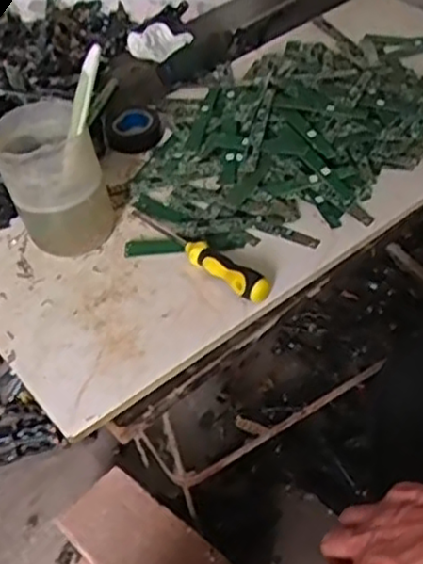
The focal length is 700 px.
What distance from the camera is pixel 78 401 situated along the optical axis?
48.9 centimetres

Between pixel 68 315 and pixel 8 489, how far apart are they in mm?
474

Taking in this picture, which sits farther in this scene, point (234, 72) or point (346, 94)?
point (234, 72)

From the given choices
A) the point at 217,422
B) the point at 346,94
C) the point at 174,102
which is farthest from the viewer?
the point at 217,422

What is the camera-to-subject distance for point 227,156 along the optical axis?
62.5 centimetres

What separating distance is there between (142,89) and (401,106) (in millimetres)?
260

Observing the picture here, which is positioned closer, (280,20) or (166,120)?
(166,120)

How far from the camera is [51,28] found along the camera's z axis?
151.6 centimetres

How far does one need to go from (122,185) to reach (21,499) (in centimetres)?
48.8

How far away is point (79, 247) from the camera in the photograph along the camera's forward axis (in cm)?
58.2

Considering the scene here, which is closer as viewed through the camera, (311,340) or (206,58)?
(206,58)

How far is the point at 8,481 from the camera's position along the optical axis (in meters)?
0.927

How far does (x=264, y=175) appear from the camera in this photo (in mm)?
613

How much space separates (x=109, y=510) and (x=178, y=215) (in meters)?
0.388

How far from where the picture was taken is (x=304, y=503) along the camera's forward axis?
86.2 cm

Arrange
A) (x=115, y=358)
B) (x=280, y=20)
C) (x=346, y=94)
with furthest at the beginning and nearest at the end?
1. (x=280, y=20)
2. (x=346, y=94)
3. (x=115, y=358)

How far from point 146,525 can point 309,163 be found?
447mm

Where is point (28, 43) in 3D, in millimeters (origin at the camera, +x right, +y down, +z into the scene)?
(-377, -490, 1518)

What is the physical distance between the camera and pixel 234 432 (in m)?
0.942

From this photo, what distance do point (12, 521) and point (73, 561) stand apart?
0.350 ft

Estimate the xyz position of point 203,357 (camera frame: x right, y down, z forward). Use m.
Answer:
(-0.006, 0.056, 0.517)

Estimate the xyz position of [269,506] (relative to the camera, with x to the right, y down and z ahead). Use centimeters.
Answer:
(7.4, 28.4, 86.9)

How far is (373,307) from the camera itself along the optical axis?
102.5 cm
